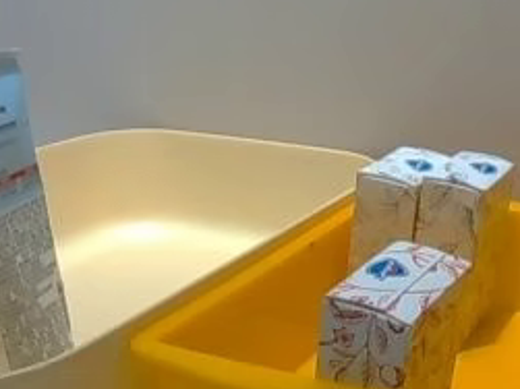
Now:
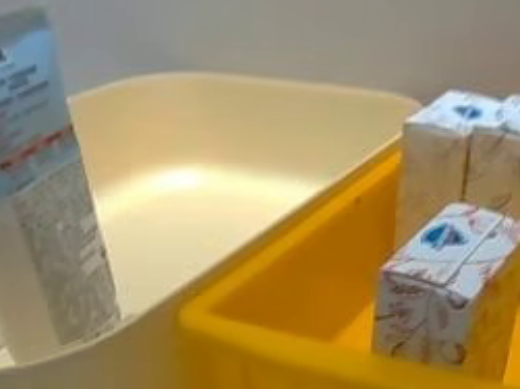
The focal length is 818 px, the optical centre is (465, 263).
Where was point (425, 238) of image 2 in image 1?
[370, 270]
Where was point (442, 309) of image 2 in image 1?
[382, 333]
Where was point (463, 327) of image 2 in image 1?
[401, 351]
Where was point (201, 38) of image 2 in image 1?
[168, 96]
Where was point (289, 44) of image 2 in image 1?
[252, 103]
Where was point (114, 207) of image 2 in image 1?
[73, 258]
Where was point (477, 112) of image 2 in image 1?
[428, 165]
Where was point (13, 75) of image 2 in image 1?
out of view
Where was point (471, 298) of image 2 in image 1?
[410, 324]
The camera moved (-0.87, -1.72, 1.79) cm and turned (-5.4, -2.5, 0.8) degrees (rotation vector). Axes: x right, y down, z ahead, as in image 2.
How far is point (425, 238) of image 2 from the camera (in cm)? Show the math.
Same point in image 1: (370, 270)
Lens distortion: small
With the camera's turn undone = (370, 270) rotated by (5.4, 2.5, -0.8) degrees = (405, 194)
Parallax in y = 194 - 238 = -44 px
Pixels from centre = 194 - 263 = -69 px
Depth = (focal length * move down - pixels from centre * move ahead) / parallax = (818 * (-1.72) - (-69) * 1.79) / (-44) = (-1406.96 - (-123.51)) / (-44) = -1283.45 / (-44) = 29.2 cm
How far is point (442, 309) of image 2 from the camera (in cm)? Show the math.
Same point in image 1: (382, 333)
Lens distortion: small
With the camera's turn undone = (382, 333) rotated by (5.4, 2.5, -0.8) degrees = (419, 257)
Parallax in y = 257 - 309 = -52 px
Pixels from centre = 257 - 263 = -6 px
Depth = (focal length * move down - pixels from centre * move ahead) / parallax = (818 * (-1.72) - (-6) * 1.79) / (-52) = (-1406.96 - (-10.74)) / (-52) = -1396.22 / (-52) = 26.9 cm
